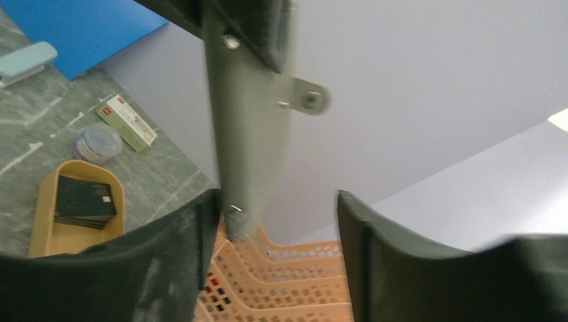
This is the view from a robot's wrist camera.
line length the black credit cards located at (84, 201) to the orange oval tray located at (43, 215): 6 cm.
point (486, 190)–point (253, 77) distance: 80 cm.
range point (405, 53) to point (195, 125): 53 cm.
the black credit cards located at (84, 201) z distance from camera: 41 cm.
